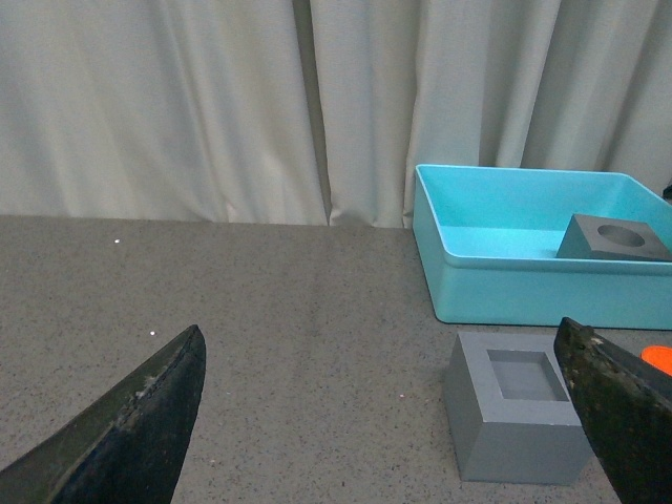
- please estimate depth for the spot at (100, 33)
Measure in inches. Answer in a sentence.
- From the lens, the spot at (100, 33) is about 20.4 in away.
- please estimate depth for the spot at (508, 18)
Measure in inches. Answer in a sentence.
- From the lens, the spot at (508, 18) is about 20.5 in away.
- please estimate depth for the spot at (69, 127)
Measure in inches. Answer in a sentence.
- From the lens, the spot at (69, 127) is about 23.3 in away.
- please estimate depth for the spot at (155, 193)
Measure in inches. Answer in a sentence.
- From the lens, the spot at (155, 193) is about 25.5 in away.
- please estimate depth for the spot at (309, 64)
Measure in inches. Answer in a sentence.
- From the lens, the spot at (309, 64) is about 21.7 in away.
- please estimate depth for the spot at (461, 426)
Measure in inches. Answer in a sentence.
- From the lens, the spot at (461, 426) is about 13.5 in away.
